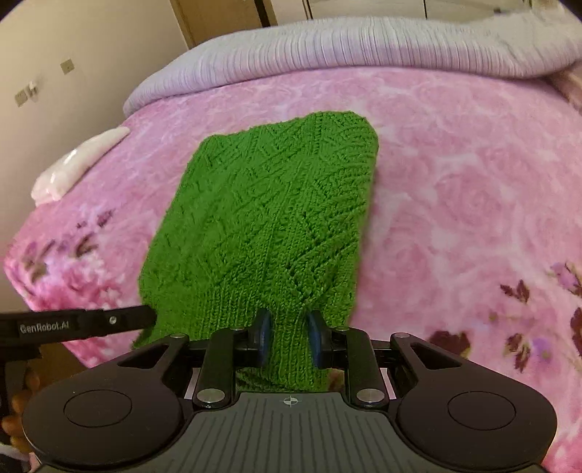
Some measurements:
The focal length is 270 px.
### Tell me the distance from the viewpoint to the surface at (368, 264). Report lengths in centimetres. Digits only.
20.3

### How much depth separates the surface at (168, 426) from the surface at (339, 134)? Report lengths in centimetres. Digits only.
19.0

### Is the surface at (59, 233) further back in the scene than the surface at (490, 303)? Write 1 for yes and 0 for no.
1

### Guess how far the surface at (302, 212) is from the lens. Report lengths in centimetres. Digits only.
18.1

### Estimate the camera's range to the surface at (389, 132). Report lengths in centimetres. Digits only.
34.7

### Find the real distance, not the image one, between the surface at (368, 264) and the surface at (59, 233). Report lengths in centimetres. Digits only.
52.1

